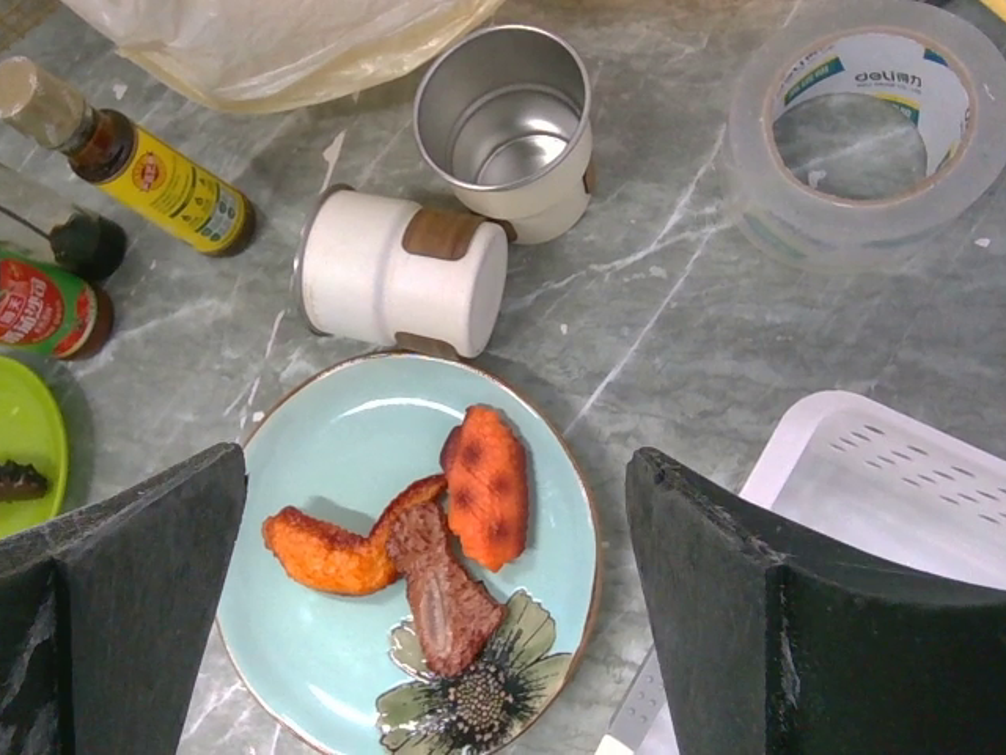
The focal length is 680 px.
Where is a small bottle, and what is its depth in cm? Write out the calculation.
Pixel: (121, 158)
Edges: (101, 187), (140, 126)
Apparent size = sqrt((140 - 101)^2 + (187 - 126)^2) = 72 px
Real size ≈ 3.4 cm
Distance = focal length * real size / apparent size = 680 * 3.4 / 72 = 32.1 cm
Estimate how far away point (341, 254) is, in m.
0.310
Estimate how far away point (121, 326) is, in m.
0.427
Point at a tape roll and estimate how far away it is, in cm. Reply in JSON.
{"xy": [899, 54], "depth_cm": 29.5}
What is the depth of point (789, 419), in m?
0.237
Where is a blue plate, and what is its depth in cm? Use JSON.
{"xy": [343, 444], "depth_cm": 35.9}
